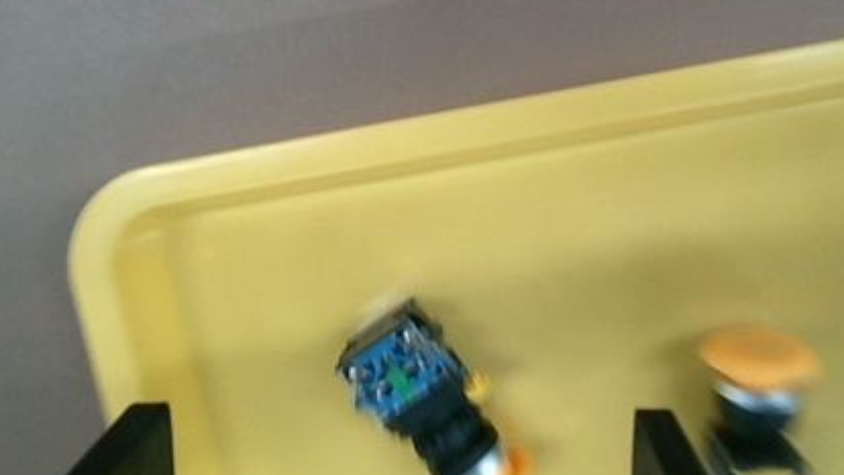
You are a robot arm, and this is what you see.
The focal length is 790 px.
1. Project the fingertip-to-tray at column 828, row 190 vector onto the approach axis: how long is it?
approximately 0.139 metres
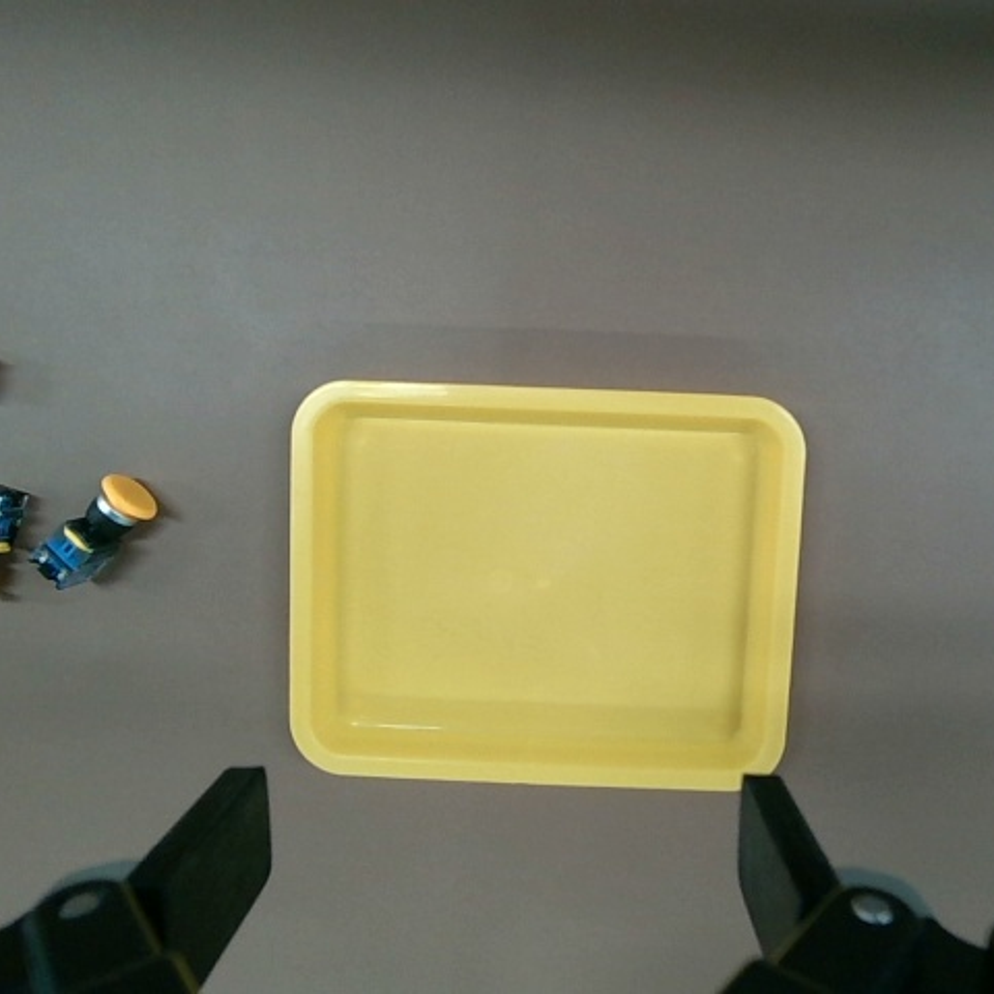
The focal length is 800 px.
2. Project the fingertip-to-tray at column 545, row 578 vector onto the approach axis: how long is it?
approximately 0.388 metres
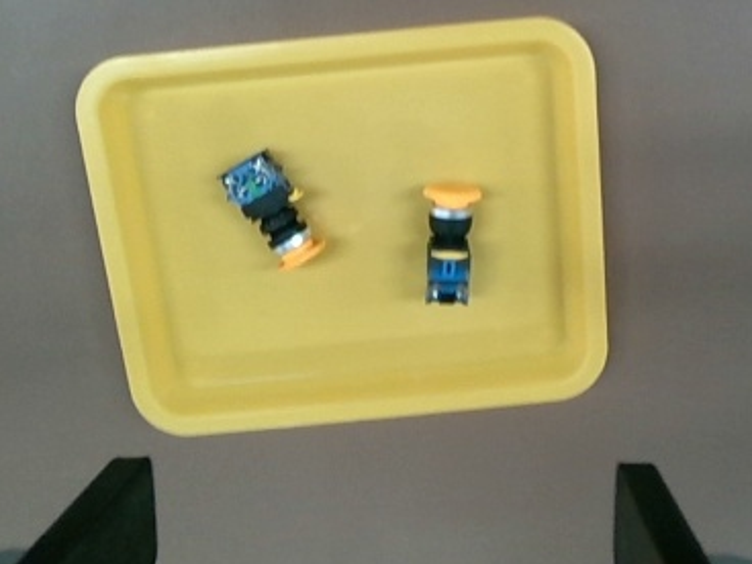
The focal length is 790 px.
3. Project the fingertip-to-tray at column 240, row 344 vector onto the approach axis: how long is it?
approximately 0.401 metres
